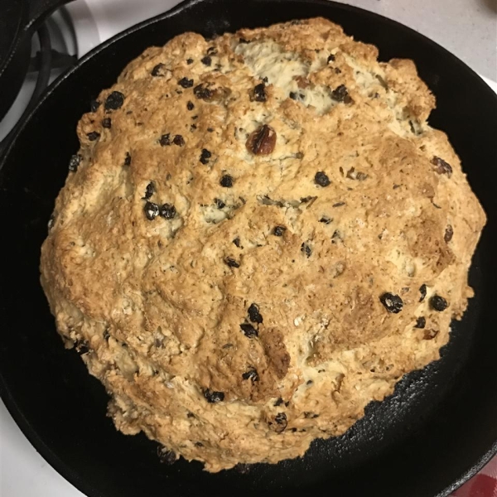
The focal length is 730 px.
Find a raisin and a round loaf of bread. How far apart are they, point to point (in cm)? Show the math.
Raisin: at (262, 141), depth ~ 36.2 cm
Round loaf of bread: at (260, 241), depth ~ 35.5 cm
Gap across the image ~ 4.9 cm
Depth gap = 36.2 - 35.5 = 0.7 cm
Straight-line distance = sqrt(gap across the image**2 + depth gap**2) = sqrt(4.9**2 + 0.7**2) = 4.9 cm
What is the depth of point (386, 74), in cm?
39.8
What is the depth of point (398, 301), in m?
0.353
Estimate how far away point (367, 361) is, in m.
0.364
